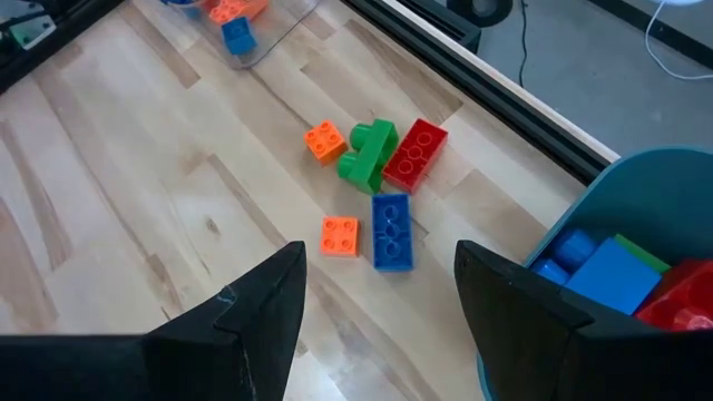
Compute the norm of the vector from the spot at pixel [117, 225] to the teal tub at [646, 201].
466 millimeters
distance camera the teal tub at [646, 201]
233 millimeters
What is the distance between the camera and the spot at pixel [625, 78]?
1222 millimeters
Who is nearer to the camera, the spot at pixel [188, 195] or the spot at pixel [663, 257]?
The spot at pixel [663, 257]
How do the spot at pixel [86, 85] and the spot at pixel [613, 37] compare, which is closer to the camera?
The spot at pixel [86, 85]
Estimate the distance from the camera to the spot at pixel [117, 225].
380 millimeters
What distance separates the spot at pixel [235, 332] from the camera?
57 millimeters
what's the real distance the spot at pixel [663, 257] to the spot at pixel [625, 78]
1270 millimeters
